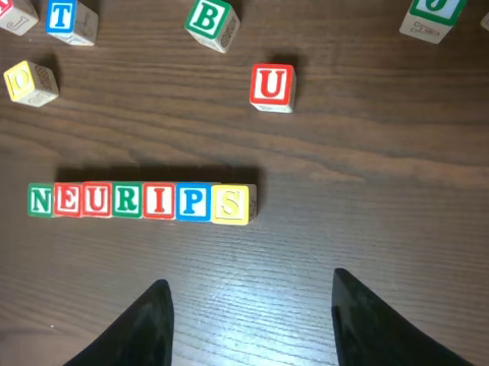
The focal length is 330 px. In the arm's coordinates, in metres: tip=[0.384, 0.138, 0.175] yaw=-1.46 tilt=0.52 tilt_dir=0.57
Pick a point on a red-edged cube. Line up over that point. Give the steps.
Red-edged cube: pixel (273, 76)
Spot straight below the gripper: (299, 231)
Offset right in the picture ≈ -0.015 m
Offset up in the picture ≈ 0.118 m
Picture right, in the arm's axes = (cos(yaw), sin(yaw)) = (cos(-1.46), sin(-1.46)) = (0.111, -0.994)
Picture up, in the arm's axes = (-sin(yaw), cos(yaw)) = (0.994, 0.111)
Move = offset right · picture right + offset up · picture up = -0.015 · (0.111, -0.994) + 0.118 · (0.994, 0.111) = (0.116, 0.028) m
New position = tip + move = (0.384, 0.138) + (0.116, 0.028) = (0.500, 0.166) m
Length of the move = √(0.116² + 0.028²) = 0.119 m
Lined up before moving (within 0.02 m)? 0.119 ≥ 0.02, so no
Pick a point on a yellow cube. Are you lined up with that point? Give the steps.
Yellow cube: pixel (232, 197)
Spot straight below the gripper: (299, 231)
Offset right in the picture ≈ -0.047 m
Offset up in the picture ≈ 0.028 m
Picture right, in the arm's axes = (cos(yaw), sin(yaw)) = (cos(-1.46), sin(-1.46)) = (0.111, -0.994)
Picture up, in the arm's axes = (-sin(yaw), cos(yaw)) = (0.994, 0.111)
Move = offset right · picture right + offset up · picture up = -0.047 · (0.111, -0.994) + 0.028 · (0.994, 0.111) = (0.023, 0.050) m
New position = tip + move = (0.384, 0.138) + (0.023, 0.050) = (0.407, 0.188) m
Length of the move = √(0.023² + 0.050²) = 0.055 m
Lined up (within 0.02 m)? 0.055 ≥ 0.02, so no
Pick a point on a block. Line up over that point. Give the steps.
Block: pixel (212, 25)
Spot straight below the gripper: (299, 231)
Offset right in the picture ≈ -0.062 m
Offset up in the picture ≈ 0.162 m
Picture right, in the arm's axes = (cos(yaw), sin(yaw)) = (cos(-1.46), sin(-1.46)) = (0.111, -0.994)
Picture up, in the arm's axes = (-sin(yaw), cos(yaw)) = (0.994, 0.111)
Move = offset right · picture right + offset up · picture up = -0.062 · (0.111, -0.994) + 0.162 · (0.994, 0.111) = (0.154, 0.080) m
New position = tip + move = (0.384, 0.138) + (0.154, 0.080) = (0.538, 0.218) m
Length of the move = √(0.154² + 0.080²) = 0.174 m
Lined up before moving (within 0.02 m)? 0.174 ≥ 0.02, so no
